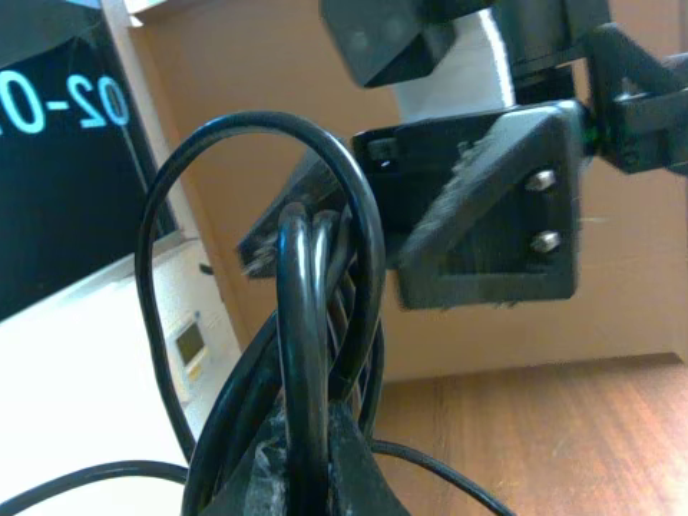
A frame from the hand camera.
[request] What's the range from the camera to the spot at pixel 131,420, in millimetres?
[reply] 658 mm
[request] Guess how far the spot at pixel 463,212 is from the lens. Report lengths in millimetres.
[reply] 144 mm
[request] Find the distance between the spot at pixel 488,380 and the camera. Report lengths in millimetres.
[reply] 872 mm
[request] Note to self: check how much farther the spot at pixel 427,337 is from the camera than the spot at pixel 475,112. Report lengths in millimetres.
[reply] 723 mm
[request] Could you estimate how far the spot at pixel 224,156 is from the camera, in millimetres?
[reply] 880 mm
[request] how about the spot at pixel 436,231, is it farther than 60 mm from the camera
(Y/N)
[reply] Y
